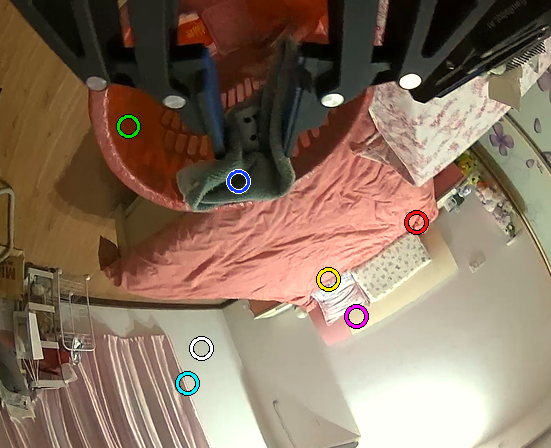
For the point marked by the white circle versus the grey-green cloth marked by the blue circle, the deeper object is the point marked by the white circle.
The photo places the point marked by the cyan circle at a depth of 2.1 m.
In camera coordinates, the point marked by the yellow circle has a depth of 2.2 m.
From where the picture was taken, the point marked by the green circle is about 0.2 m away.
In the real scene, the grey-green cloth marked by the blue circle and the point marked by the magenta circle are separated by 2.5 m, point to point.
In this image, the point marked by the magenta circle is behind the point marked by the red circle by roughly 0.4 m.
